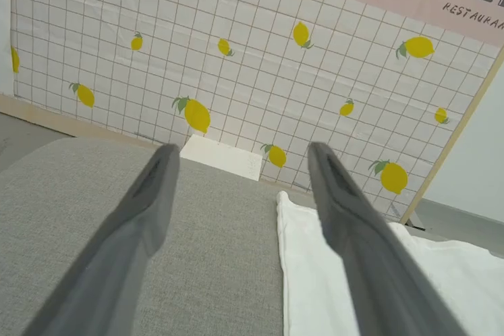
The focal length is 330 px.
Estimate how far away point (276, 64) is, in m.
0.88
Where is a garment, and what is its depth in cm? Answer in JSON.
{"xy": [451, 278], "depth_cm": 36.2}
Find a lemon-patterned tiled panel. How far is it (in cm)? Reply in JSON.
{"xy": [241, 48], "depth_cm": 87.4}
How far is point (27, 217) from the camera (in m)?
0.31
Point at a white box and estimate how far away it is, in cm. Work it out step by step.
Location: (221, 156)
Endpoints: (184, 144), (260, 168)
Size in the image = sqrt((260 - 184)**2 + (168 - 144)**2) = 80 px
True size ~ 22.3 cm
Depth = focal length * true size / size in the image = 330 * 22.3 / 80 = 92.0 cm
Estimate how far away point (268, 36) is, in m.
0.85
